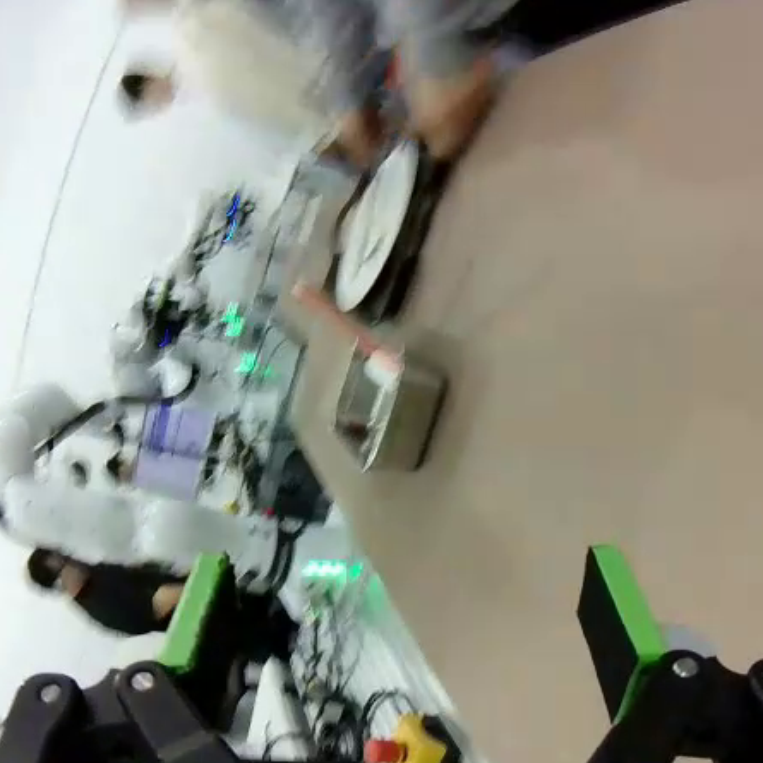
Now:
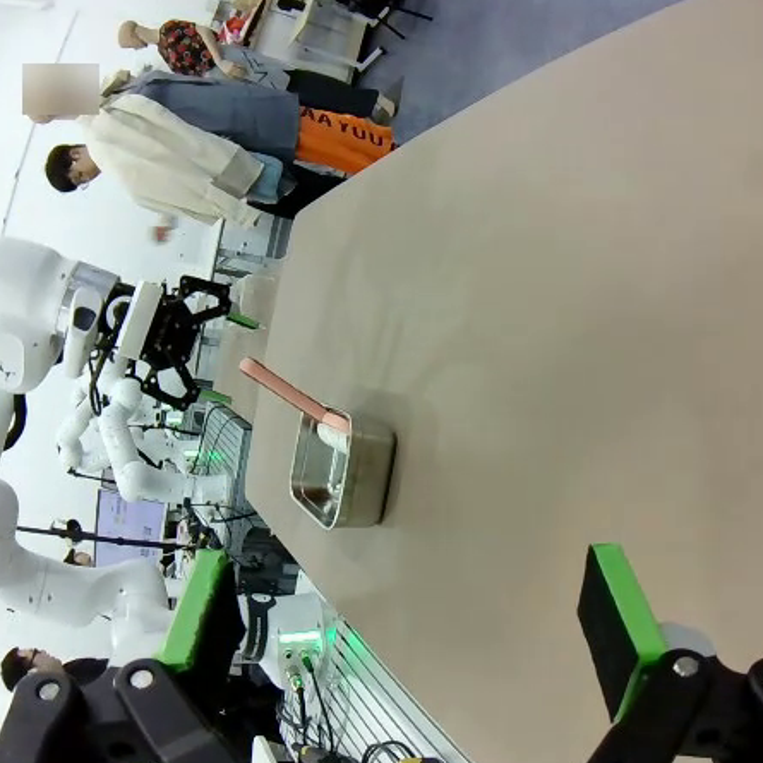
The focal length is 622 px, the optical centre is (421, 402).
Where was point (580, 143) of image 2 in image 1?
[678, 98]
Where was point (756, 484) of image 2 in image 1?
out of view
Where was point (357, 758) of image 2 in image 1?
[360, 703]
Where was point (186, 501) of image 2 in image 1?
[233, 416]
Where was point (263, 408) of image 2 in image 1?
[317, 335]
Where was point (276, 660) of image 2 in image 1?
[297, 592]
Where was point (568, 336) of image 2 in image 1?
[641, 302]
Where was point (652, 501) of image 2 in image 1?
[707, 496]
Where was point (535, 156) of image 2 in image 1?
[628, 106]
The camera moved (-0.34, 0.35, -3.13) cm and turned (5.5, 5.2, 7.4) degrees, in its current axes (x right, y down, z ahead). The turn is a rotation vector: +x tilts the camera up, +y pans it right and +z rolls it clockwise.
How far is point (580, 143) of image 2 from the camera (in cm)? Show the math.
Match in image 1: (678, 98)
Lens distortion: too large to triangulate
Estimated depth ~ 45.3 cm
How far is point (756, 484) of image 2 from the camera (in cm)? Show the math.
Match in image 1: out of view, so can't triangulate
Estimated depth ~ 28.5 cm
